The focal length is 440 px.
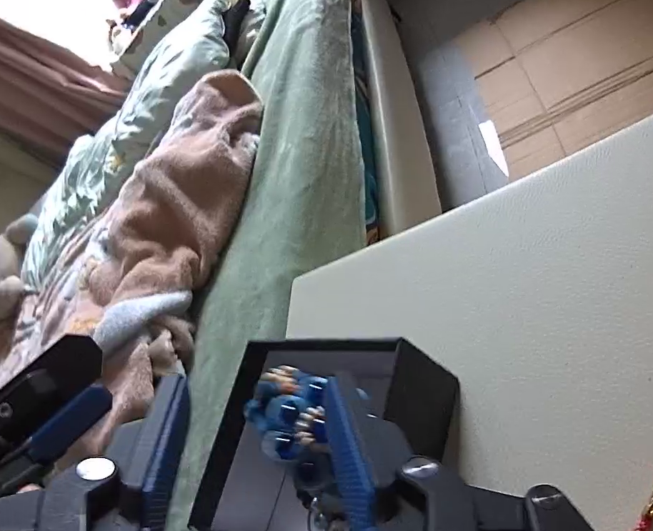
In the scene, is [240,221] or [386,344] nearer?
[386,344]

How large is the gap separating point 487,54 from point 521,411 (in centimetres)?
106.8

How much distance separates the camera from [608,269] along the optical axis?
180 mm

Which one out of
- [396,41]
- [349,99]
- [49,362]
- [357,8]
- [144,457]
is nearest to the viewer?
[144,457]

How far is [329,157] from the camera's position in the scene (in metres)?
0.487

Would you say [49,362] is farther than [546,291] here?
No

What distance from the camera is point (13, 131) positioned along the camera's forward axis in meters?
1.812

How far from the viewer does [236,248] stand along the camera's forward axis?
43.5cm

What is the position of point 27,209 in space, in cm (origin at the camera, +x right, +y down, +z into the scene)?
(-155.5, -31.2, 191.8)

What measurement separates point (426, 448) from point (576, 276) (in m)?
0.108

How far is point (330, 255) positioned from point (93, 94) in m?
1.781

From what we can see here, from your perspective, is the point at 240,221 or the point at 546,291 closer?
the point at 546,291

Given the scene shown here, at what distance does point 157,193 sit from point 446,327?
0.375 meters

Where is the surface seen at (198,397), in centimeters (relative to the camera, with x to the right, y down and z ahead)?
(-10.7, 11.3, 35.2)

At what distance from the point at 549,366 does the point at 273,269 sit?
249mm

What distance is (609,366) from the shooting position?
0.527ft

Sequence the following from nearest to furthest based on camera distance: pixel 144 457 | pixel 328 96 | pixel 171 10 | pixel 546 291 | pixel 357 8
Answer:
pixel 144 457 < pixel 546 291 < pixel 328 96 < pixel 357 8 < pixel 171 10

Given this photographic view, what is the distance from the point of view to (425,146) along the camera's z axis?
2.646 ft

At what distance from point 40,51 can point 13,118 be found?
43.6cm

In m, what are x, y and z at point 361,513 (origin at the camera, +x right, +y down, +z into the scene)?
(0.008, 0.047, 0.075)

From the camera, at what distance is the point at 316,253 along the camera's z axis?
0.396 meters

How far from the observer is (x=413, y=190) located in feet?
2.162

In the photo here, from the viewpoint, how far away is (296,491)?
9.04 inches
